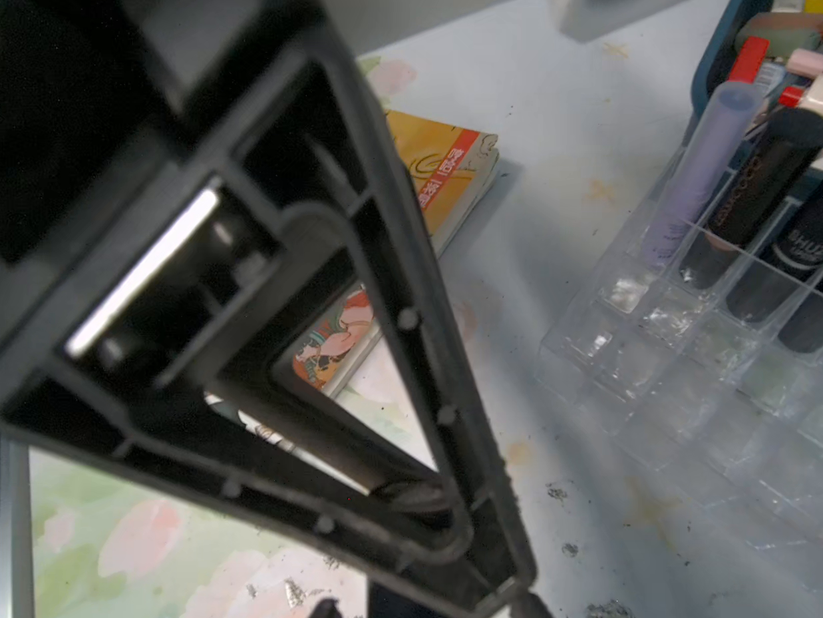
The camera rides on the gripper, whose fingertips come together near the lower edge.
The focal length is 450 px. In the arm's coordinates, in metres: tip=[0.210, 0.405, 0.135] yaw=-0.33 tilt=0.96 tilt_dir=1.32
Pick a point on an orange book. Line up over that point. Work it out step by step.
Orange book: pixel (448, 155)
Going straight down, the gripper lands at: (446, 615)
Gap right in the picture ≈ 0.008 m
Gap up in the picture ≈ 0.233 m
Picture right, in the arm's axes = (cos(yaw), sin(yaw)) = (cos(-0.33), sin(-0.33)) = (0.946, -0.324)
Picture up, in the arm's axes = (-sin(yaw), cos(yaw)) = (0.324, 0.946)
Move = gap right · picture right + gap up · picture up = 0.008 · (0.946, -0.324) + 0.233 · (0.324, 0.946) = (0.083, 0.218) m
Goal = tip + move = (0.210, 0.405) + (0.083, 0.218) = (0.293, 0.623) m
Length of the move = √(0.083² + 0.218²) = 0.233 m
Lined up before moving (within 0.02 m)? 0.233 ≥ 0.02, so no
